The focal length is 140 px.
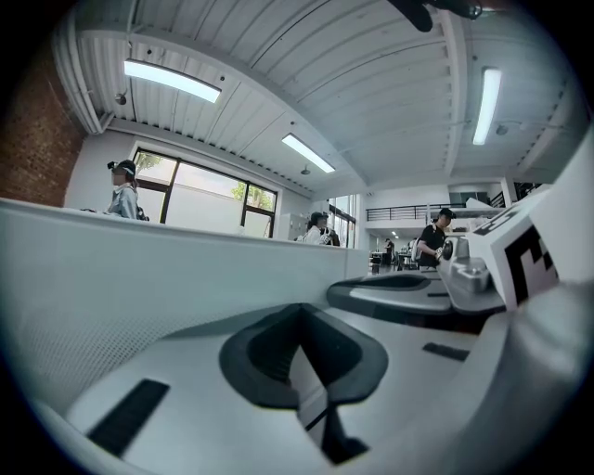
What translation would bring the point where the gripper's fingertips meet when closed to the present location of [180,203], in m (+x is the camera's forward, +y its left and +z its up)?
(2.135, 2.304, 0.686)

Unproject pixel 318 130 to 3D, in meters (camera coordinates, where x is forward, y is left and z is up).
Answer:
(1.782, -0.313, 1.570)

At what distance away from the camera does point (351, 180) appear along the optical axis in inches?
141.77

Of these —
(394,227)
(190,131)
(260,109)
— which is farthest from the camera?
(394,227)

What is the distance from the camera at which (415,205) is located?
11.892ft

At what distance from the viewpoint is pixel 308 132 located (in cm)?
203.5

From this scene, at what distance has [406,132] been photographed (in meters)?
1.599

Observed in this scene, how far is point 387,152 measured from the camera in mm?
2224

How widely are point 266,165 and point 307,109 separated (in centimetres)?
184.0

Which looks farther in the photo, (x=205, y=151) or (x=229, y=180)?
(x=229, y=180)

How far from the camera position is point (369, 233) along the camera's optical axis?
14.596 ft

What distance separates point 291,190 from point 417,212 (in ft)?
13.158

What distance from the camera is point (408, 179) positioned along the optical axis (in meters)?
2.707

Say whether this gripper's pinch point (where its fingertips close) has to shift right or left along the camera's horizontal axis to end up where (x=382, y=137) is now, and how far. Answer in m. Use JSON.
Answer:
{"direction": "right", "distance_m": 1.432}

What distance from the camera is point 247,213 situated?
340.4cm

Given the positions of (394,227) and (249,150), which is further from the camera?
(394,227)

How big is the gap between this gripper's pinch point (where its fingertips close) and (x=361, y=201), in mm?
4862

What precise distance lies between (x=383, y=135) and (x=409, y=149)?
0.689m

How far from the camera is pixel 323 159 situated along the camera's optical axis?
2235 millimetres

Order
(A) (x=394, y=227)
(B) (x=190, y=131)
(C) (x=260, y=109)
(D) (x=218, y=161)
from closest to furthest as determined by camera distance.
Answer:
(C) (x=260, y=109) → (B) (x=190, y=131) → (D) (x=218, y=161) → (A) (x=394, y=227)

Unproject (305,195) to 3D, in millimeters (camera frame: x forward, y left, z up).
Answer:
(4421, -262, 1315)

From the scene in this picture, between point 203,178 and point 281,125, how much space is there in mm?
1947

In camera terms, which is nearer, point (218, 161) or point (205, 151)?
point (205, 151)

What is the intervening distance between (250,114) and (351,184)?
116.10 inches

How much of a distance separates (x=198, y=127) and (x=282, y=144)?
1.576 m

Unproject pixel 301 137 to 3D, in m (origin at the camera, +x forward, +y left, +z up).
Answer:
(2.185, -0.062, 1.740)
